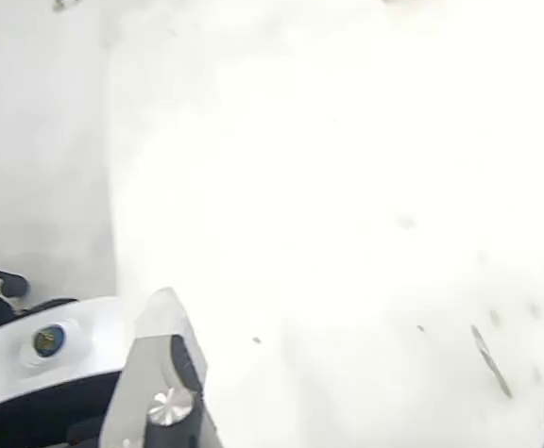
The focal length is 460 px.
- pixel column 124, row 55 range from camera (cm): 39.5
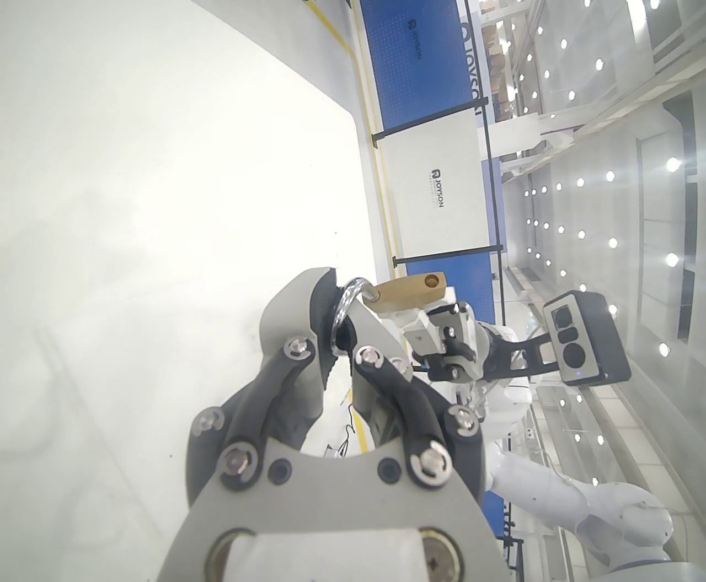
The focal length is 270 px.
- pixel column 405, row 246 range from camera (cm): 326.1
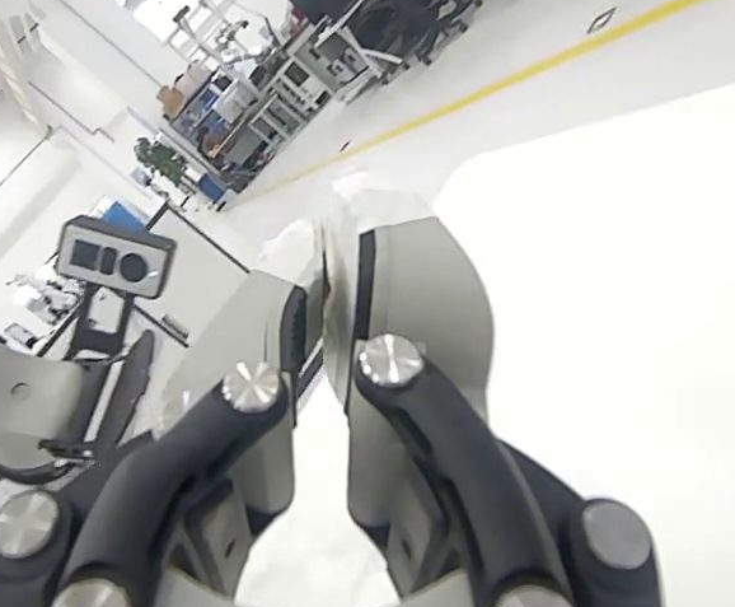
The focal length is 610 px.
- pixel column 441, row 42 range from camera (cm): 473.7
